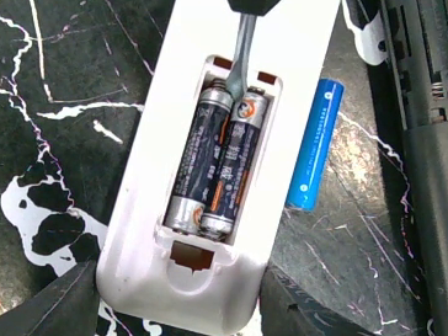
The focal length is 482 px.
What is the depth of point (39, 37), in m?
0.15
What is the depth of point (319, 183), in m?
0.16
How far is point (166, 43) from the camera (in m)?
0.14
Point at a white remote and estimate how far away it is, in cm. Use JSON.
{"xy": [304, 26], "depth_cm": 14.0}
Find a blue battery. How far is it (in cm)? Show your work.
Pixel: (316, 144)
Edges: (299, 208), (331, 79)
Span in the image = √((331 - 299)² + (208 - 79)²) = 133 px
Physical span ≈ 4.3 cm
Distance = focal length · physical span / span in the image = 482 · 4.3 / 133 = 15.6 cm
